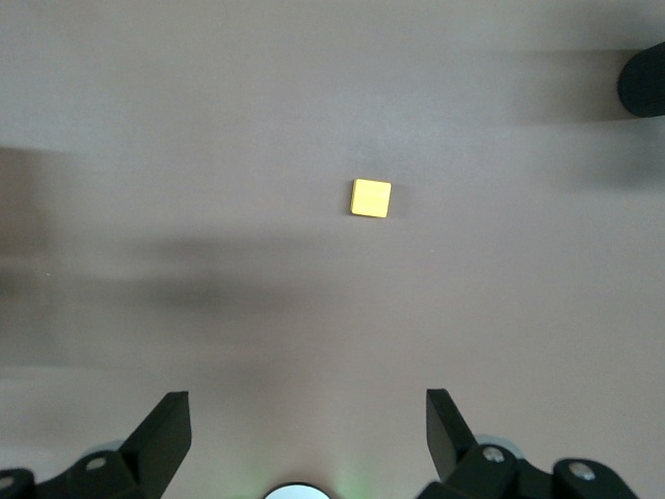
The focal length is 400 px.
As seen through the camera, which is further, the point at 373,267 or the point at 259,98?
the point at 373,267

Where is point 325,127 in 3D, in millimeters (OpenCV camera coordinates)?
(-14, -184, 597)

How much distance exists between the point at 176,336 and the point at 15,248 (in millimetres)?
286

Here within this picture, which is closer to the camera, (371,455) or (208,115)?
(208,115)

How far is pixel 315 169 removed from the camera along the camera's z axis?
0.609 metres

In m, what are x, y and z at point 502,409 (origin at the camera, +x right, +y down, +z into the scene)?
(0.287, 0.271, 0.684)

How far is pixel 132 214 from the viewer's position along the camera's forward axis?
2.039 ft

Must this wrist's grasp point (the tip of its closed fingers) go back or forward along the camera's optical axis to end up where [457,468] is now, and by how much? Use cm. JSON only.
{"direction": "back", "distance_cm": 5.8}

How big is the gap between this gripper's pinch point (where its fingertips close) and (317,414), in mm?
568

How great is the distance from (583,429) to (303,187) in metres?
0.634

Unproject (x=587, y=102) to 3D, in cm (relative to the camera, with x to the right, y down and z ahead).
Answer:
(37.4, -22.0, 59.0)

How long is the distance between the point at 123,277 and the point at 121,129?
0.750 feet

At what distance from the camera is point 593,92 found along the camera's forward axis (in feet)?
1.925

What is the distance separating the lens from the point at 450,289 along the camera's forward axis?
0.644m

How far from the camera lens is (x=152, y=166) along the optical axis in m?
0.607

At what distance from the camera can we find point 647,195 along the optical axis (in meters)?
0.615

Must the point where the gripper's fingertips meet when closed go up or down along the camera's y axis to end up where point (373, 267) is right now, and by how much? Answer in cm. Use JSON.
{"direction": "up", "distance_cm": 3.4}

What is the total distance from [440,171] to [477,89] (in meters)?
0.127

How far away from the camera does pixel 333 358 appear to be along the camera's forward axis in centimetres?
66.7

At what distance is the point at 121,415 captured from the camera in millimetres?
688

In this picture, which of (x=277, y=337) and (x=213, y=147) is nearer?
(x=213, y=147)

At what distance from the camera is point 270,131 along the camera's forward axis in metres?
0.598

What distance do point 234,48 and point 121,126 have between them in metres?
0.205

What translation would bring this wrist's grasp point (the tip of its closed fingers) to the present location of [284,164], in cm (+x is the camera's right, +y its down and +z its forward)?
(-6.6, -19.0, 44.4)

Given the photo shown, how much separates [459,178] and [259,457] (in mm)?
582
